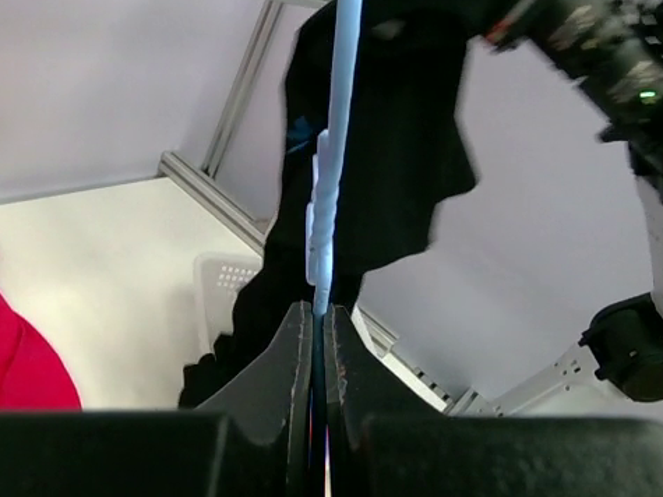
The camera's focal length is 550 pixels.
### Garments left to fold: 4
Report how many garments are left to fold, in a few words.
4 garments

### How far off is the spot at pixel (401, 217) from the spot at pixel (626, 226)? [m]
About 0.490 m.

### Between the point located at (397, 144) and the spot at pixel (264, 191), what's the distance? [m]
0.762 m

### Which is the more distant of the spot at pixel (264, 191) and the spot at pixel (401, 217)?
The spot at pixel (264, 191) is farther.

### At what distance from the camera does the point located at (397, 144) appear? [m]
0.455 m or so.

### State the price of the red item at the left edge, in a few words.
Can't tell from the photo

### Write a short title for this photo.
Robot workspace with dark fabric

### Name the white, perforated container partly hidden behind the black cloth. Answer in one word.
Basket

